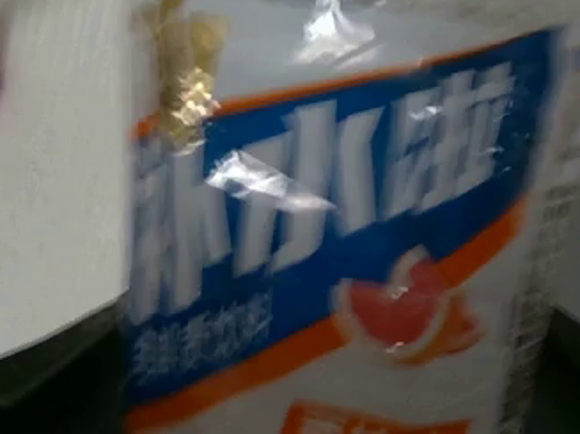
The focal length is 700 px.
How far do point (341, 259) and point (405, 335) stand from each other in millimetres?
13

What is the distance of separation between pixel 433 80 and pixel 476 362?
0.037 metres

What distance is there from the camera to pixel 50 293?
18.1 cm

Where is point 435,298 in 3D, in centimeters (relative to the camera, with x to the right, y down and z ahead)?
(1.7, 1.0, 8.2)

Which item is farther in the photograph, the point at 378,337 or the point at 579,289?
the point at 579,289

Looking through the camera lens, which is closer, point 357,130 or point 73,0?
point 357,130

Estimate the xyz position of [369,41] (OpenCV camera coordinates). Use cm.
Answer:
(0.8, -1.8, 7.2)

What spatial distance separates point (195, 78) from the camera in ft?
0.264

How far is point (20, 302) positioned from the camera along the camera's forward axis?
185 mm

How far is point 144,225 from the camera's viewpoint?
95 mm

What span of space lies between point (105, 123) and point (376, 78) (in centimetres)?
10.1

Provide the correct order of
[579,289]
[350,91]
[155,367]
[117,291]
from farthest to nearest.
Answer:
1. [117,291]
2. [579,289]
3. [155,367]
4. [350,91]

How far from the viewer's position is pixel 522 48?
70mm

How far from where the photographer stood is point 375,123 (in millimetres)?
74

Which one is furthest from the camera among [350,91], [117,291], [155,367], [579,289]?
[117,291]

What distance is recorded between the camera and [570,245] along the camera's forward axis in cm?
13.8

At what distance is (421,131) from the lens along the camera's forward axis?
2.90 inches

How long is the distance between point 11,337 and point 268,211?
0.133 meters

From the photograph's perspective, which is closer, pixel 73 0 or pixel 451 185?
pixel 451 185

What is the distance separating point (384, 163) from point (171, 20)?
0.095 ft

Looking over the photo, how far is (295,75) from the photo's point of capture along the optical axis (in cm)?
7.5

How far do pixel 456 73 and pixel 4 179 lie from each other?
0.134m

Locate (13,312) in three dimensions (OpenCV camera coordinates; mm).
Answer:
(-71, 25, 187)
